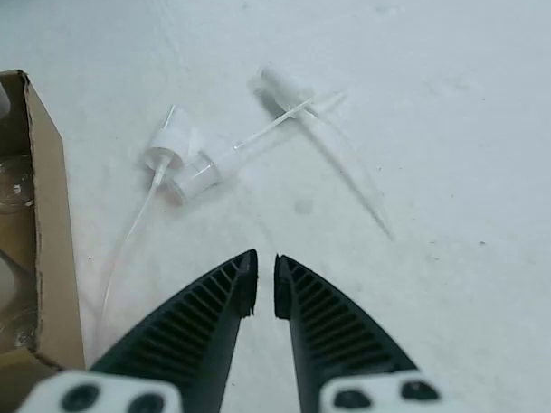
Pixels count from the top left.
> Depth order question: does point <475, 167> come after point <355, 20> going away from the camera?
no
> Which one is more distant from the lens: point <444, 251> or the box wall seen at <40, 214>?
point <444, 251>
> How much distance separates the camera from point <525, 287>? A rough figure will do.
approximately 22 centimeters
